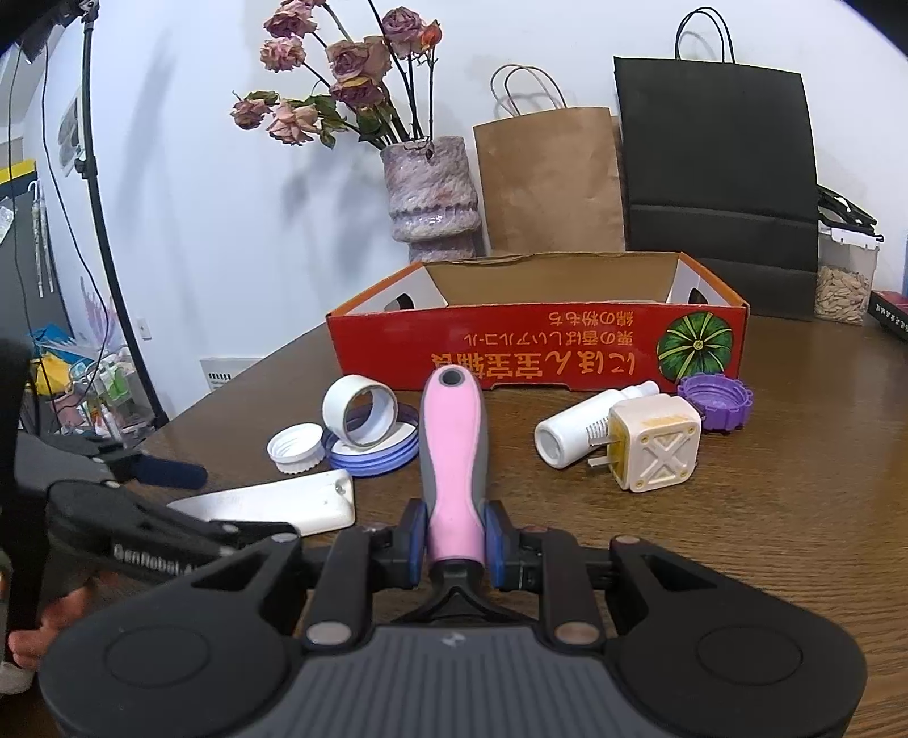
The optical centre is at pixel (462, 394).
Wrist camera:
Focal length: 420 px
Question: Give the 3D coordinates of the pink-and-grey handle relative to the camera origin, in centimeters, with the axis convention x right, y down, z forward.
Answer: [-0.1, 0.3, 16.3]

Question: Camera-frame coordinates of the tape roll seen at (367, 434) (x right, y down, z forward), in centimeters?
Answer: [-5.7, 1.6, 26.8]

